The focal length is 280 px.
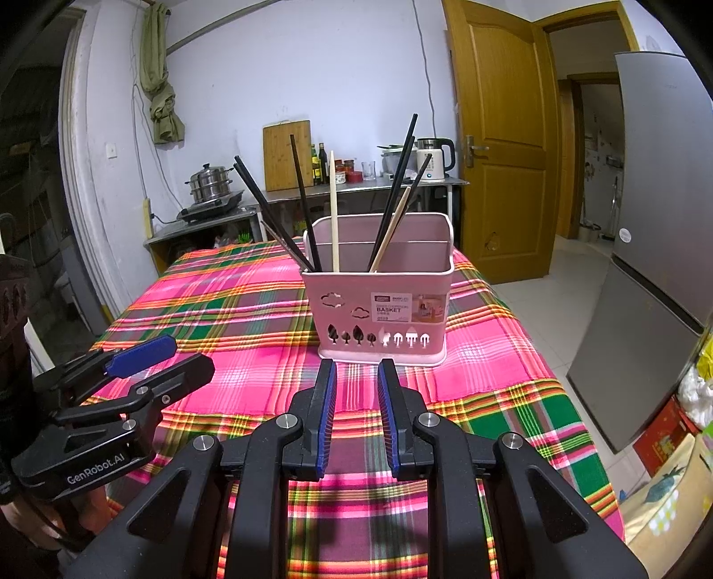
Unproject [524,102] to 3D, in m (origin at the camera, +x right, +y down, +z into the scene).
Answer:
(1.025, -1.184, 1.091)

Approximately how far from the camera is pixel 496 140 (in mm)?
1228

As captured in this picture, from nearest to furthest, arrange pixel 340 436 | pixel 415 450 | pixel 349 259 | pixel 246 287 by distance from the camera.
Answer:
pixel 415 450 → pixel 340 436 → pixel 349 259 → pixel 246 287

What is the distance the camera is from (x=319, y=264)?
0.286 m

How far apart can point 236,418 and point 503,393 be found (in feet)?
0.867

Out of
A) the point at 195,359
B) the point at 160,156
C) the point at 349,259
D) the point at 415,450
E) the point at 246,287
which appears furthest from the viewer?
the point at 160,156

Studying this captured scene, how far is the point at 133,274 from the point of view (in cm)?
114.1

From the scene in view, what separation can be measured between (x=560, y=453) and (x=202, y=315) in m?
0.513

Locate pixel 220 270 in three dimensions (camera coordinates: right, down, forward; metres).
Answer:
(-0.309, -0.066, 0.581)

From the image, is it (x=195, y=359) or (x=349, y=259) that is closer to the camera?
(x=195, y=359)

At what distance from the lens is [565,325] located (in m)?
1.268

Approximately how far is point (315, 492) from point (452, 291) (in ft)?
1.064

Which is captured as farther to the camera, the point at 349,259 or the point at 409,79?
the point at 409,79

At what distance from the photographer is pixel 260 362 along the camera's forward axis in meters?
0.309

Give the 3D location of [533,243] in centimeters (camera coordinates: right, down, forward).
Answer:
(124.5, -38.4, 159.1)

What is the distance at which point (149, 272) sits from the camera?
4.167ft

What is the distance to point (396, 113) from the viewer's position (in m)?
1.441

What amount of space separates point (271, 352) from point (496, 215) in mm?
1602

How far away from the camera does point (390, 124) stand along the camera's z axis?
1477 mm

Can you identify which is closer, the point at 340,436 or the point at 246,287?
the point at 340,436

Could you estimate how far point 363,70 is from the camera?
1279mm

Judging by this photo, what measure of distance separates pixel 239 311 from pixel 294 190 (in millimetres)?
1242

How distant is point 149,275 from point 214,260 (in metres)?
1.037
